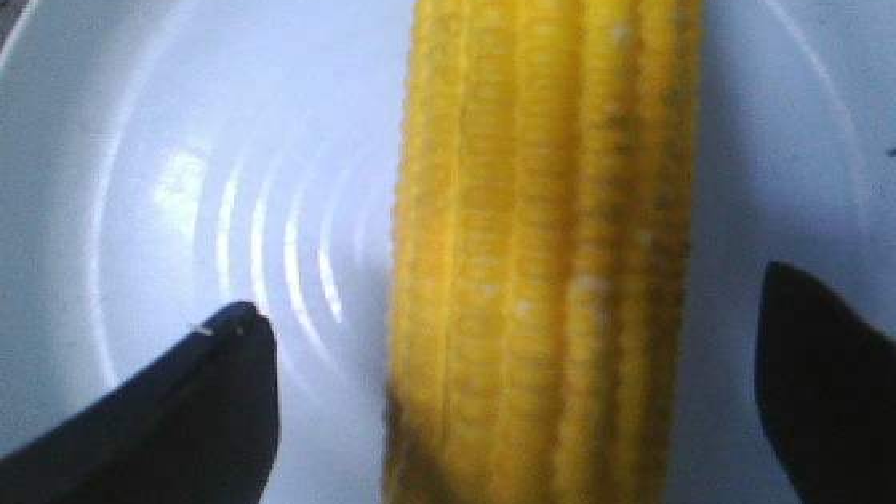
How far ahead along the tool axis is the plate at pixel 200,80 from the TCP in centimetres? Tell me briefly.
Still 5.6 centimeters.

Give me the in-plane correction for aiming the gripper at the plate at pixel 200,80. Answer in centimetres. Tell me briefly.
I'd say 6.5 centimeters to the left and 2.5 centimeters up.

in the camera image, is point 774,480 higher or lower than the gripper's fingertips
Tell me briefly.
In the camera image, point 774,480 appears lower than the gripper's fingertips.

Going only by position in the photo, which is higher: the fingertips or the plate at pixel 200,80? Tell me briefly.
In the photo, the plate at pixel 200,80 appears higher than the fingertips.

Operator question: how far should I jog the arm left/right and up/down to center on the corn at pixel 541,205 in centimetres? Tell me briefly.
Just 0.2 centimeters to the right and 2.4 centimeters up.

